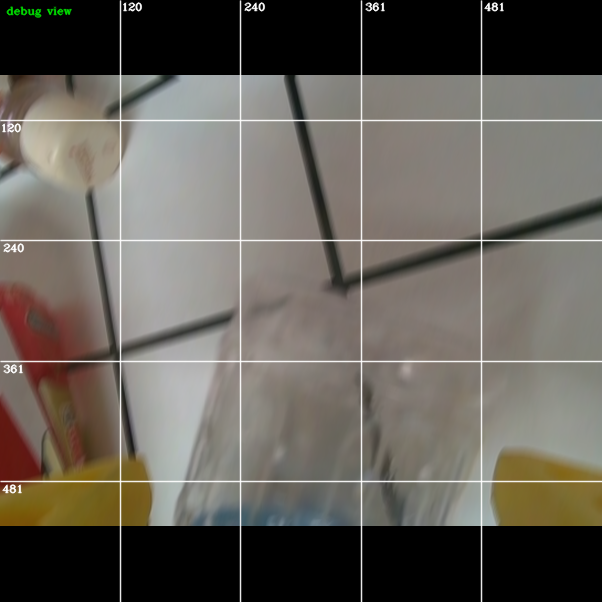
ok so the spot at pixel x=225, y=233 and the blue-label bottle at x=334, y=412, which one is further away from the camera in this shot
the spot at pixel x=225, y=233
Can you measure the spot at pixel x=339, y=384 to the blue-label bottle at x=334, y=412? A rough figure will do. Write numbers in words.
nine millimetres
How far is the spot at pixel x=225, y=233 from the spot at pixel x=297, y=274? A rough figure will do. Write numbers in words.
thirty-three millimetres
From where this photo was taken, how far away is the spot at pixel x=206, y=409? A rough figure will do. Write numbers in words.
one hundred fifty-eight millimetres
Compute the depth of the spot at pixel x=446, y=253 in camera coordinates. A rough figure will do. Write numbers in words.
one hundred twenty-eight millimetres
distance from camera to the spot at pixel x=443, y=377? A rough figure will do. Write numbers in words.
one hundred twenty-six millimetres
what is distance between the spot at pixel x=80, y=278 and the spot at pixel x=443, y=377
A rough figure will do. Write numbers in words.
one hundred fifty-four millimetres
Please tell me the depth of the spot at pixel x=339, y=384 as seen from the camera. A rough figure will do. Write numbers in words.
one hundred thirty-four millimetres
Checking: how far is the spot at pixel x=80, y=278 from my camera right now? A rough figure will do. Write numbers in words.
one hundred eighty-nine millimetres
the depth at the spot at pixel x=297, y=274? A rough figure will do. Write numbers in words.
one hundred forty-seven millimetres
